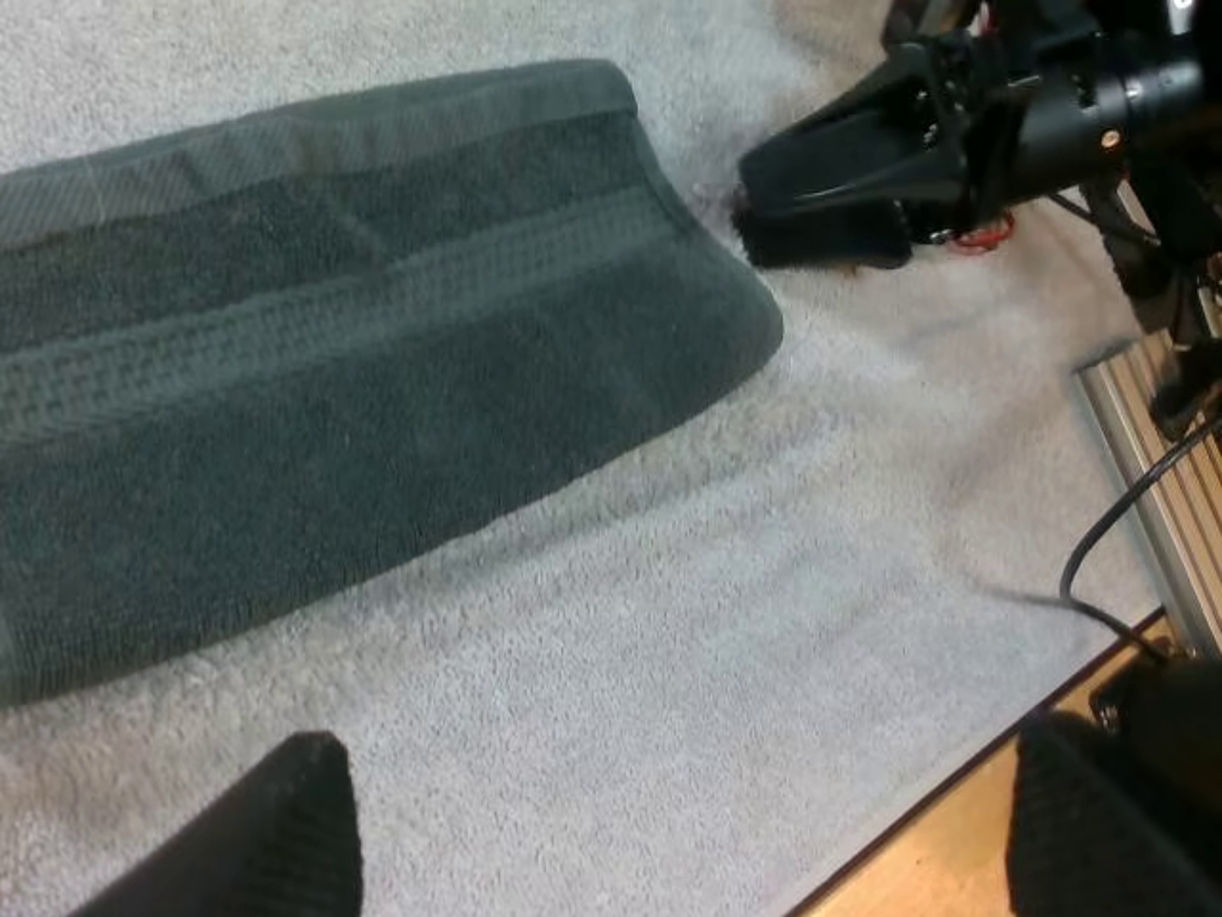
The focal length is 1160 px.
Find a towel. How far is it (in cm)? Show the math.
Position in the image: (325, 365)
Edge pixels: (289, 106), (403, 562)
Apparent span = sqrt((403 - 289)^2 + (562 - 106)^2) = 470 px
Real span ≈ 14.9 cm
Depth = focal length * real span / apparent span = 1160 * 14.9 / 470 = 36.8 cm
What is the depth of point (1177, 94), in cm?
37.6
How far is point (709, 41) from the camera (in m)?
0.49
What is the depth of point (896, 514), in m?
0.48
